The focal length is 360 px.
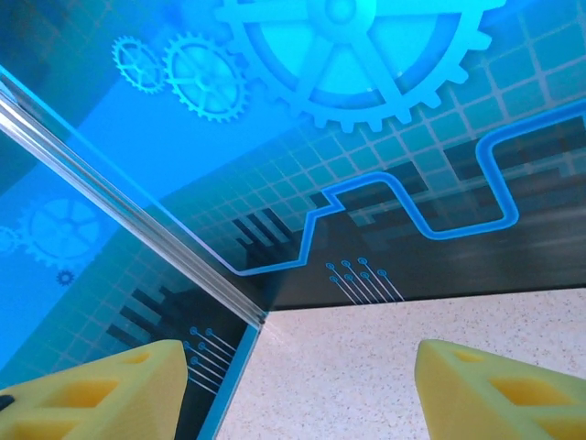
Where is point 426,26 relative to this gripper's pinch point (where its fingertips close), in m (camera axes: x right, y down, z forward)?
(0.125, -0.224, 0.247)

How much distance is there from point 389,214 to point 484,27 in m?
0.273

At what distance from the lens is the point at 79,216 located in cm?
71.8

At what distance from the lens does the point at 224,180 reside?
0.617 metres

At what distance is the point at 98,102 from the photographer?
0.578m

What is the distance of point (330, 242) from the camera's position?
0.640m

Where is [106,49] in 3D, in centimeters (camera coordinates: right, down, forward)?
(-26.1, -24.2, 49.4)

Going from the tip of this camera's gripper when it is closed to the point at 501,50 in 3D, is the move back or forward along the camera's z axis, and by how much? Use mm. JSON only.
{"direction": "forward", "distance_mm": 240}

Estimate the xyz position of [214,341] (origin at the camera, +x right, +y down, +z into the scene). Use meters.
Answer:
(-0.197, 0.290, 0.883)

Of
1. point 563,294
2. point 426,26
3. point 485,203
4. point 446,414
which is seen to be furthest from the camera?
point 563,294

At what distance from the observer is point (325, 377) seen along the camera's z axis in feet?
2.235

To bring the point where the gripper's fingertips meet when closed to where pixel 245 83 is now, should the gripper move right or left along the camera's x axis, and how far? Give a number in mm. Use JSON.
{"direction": "left", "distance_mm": 64}

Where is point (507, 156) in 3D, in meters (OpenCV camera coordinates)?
(0.244, -0.077, 0.407)

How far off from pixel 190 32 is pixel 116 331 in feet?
1.932

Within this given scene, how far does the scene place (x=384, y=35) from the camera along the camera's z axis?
35.9 centimetres

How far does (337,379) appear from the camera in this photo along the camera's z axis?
25.99 inches

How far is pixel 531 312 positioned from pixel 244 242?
51.0 cm

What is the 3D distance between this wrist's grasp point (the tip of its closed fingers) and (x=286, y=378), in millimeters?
709

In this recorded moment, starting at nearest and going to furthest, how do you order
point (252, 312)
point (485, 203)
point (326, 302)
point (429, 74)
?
point (429, 74) → point (485, 203) → point (326, 302) → point (252, 312)

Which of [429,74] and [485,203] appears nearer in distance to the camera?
[429,74]

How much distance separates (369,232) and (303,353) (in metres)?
0.328

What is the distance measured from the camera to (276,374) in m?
0.764

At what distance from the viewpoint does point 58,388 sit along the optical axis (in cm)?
6.8

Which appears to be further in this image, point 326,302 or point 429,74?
point 326,302

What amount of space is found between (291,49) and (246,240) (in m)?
0.413

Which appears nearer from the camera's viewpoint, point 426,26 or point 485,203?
point 426,26

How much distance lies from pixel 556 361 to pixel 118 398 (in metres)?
0.570
